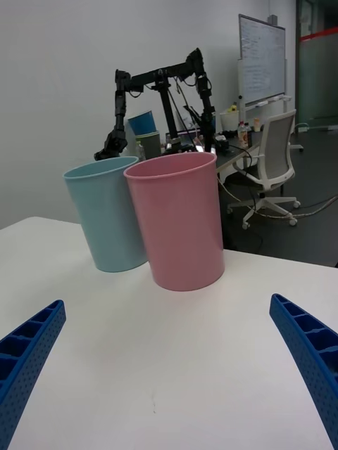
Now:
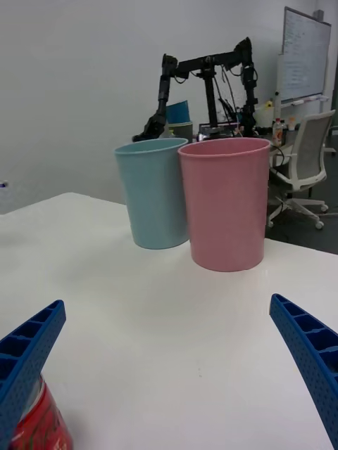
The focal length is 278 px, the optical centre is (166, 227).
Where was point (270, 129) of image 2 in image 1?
[236, 132]
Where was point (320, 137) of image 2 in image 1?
[285, 136]
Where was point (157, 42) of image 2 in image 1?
[116, 55]
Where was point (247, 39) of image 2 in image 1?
[197, 49]
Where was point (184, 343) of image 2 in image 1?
[140, 377]
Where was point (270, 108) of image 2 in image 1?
[234, 112]
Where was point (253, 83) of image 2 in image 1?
[208, 92]
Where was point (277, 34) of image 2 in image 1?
[235, 40]
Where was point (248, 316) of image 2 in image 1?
[207, 338]
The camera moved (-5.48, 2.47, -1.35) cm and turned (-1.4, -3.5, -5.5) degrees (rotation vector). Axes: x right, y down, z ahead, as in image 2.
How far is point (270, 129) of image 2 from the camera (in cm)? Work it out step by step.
Match in image 1: (236, 132)
Lens distortion: small
Without the rotation = (236, 132) rotated by (1.4, 3.5, 5.5) degrees = (264, 131)
Parallax in x = 264 - 270 = -6 px, too small to triangulate
Depth by eye ≈ 270.8 cm
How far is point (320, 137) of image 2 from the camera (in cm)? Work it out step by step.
Match in image 1: (285, 136)
Lens distortion: small
Without the rotation = (285, 136) rotated by (1.4, 3.5, 5.5) degrees = (316, 139)
Parallax in x = 316 - 320 = -4 px, too small to triangulate
Depth by eye ≈ 225.4 cm
